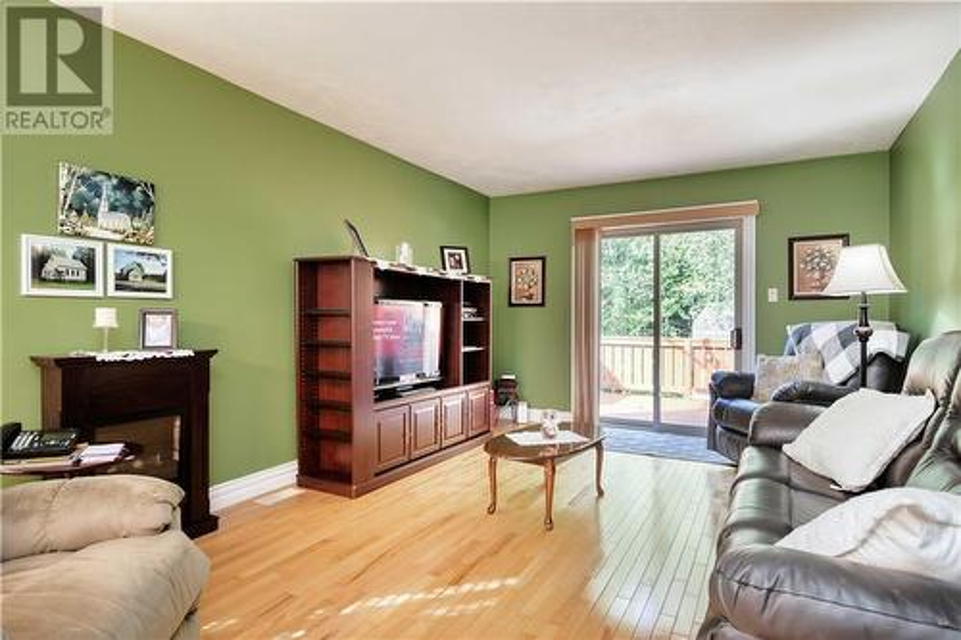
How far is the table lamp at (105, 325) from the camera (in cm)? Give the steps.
Edge pixels: (105, 307), (105, 352)
Physical size ≈ 20.1 cm
Size in pixels = 352 - 307 = 45 px
Focal length ≈ 510 px
Depth = focal length · physical size / size in pixels = 510 · 20.1 / 45 = 227.8 cm
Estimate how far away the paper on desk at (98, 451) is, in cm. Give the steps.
Edge pixels: (79, 452), (124, 448)
Physical size ≈ 17.6 cm
Size in pixels = √((124 - 79)² + (452 - 448)²) = 45 px
Depth = focal length · physical size / size in pixels = 510 · 17.6 / 45 = 199.5 cm
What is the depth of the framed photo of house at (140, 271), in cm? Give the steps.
Edge pixels: (105, 271), (173, 271)
Physical size ≈ 34.6 cm
Size in pixels = 173 - 105 = 68 px
Depth = focal length · physical size / size in pixels = 510 · 34.6 / 68 = 259.5 cm
